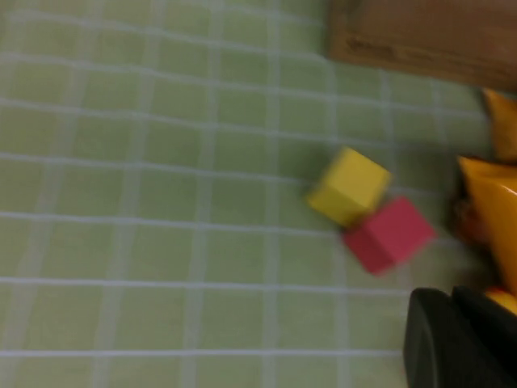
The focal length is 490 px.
Query: I'd like to know the width of the pink cube seen at (386, 238).
[a] 5.0 centimeters
[b] 10.1 centimeters
[c] 7.1 centimeters
[d] 3.6 centimeters
Result: d
Query: Estimate the distance that separates the pink cube seen at (386, 238) and the orange bag seen at (490, 182).
[a] 13.9 centimeters
[b] 7.2 centimeters
Result: b
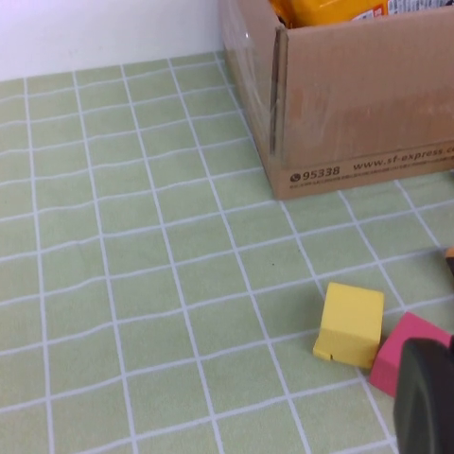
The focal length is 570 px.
Query: I'd like to know the width of the yellow cube seen at (348, 340).
[a] 2.2 centimeters
[b] 6.1 centimeters
[c] 10.1 centimeters
[d] 3.7 centimeters
Result: d
Query: Estimate the distance that separates the pink cube seen at (411, 326) and the yellow cube seen at (348, 340).
[a] 2.0 centimeters
[b] 4.0 centimeters
Result: b
